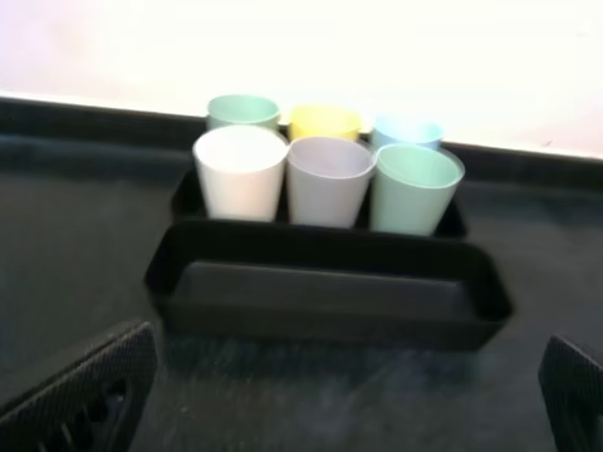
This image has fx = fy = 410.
Question: camera to the black tray at (283, 283) distance pls
I need it in mm.
Answer: 344 millimeters.

Question: Actual length of the black tray at (283, 283), please. I need it in mm.
Answer: Around 264 millimeters long.

Question: what is distance of the yellow cup to the camera
I need it in mm.
Answer: Roughly 437 millimeters.

